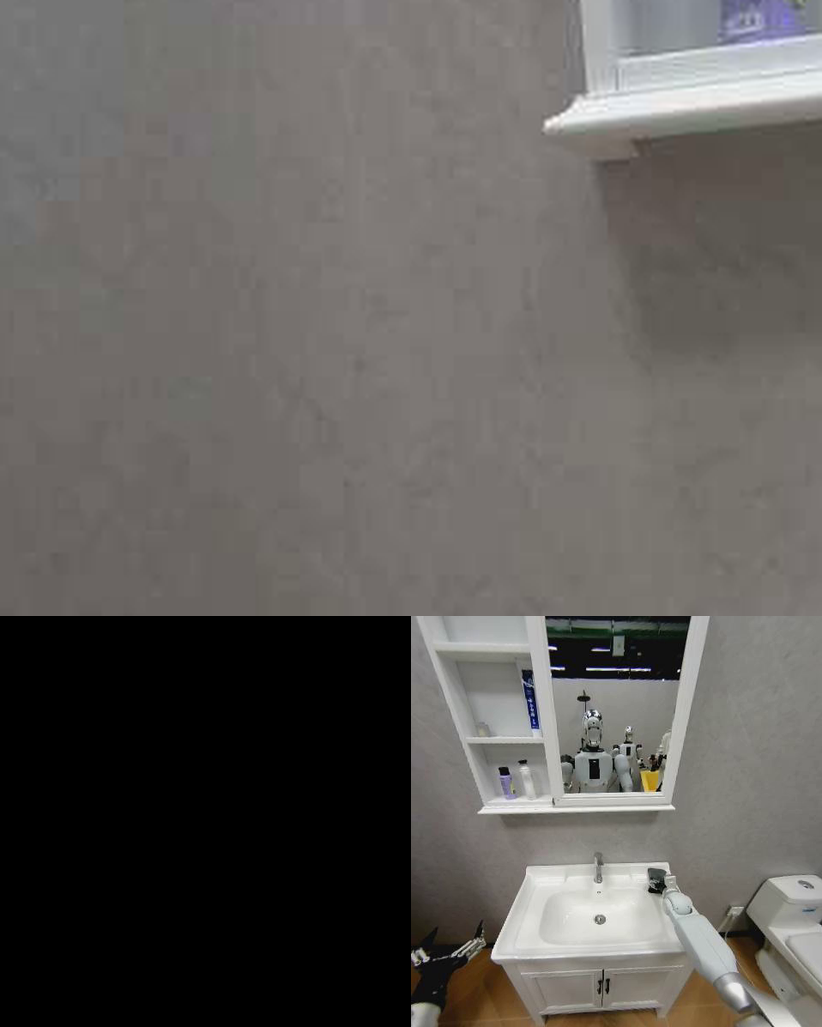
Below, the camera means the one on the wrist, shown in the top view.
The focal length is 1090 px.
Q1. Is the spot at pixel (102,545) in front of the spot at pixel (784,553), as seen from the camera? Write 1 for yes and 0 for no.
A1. 0

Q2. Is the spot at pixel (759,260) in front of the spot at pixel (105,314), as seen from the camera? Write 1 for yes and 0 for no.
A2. 1

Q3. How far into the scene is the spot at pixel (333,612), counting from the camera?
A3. 775 mm.

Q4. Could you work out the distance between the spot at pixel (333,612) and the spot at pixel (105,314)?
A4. 271 mm.

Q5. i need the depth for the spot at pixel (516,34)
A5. 710 mm.

